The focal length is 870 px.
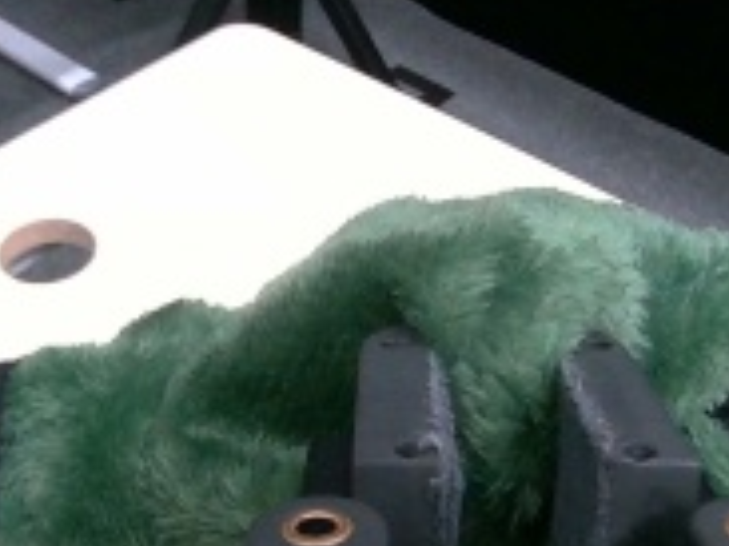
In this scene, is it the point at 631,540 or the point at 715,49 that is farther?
the point at 715,49

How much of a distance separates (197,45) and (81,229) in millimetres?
190

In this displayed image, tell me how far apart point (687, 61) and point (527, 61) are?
0.427 meters

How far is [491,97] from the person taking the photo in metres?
1.645

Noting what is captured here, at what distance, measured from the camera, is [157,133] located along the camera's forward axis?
54.0 centimetres

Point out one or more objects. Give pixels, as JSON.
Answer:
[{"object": "fuzzy green garment", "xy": [404, 328]}]

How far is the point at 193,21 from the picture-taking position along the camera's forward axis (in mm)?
1591

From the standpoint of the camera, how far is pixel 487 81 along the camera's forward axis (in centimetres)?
168.5

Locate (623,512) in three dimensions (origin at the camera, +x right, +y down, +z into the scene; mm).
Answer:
(23, 21, 74)

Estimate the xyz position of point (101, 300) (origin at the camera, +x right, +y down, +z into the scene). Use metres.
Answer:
(-0.131, 0.015, 0.441)

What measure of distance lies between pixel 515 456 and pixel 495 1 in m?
1.614

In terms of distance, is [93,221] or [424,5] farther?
[424,5]

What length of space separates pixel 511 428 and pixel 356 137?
1.538 feet

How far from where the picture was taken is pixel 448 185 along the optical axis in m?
0.527

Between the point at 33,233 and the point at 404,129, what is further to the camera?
the point at 404,129

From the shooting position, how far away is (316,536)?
70mm

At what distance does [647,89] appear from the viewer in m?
1.437

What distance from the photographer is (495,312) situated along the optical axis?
0.096m
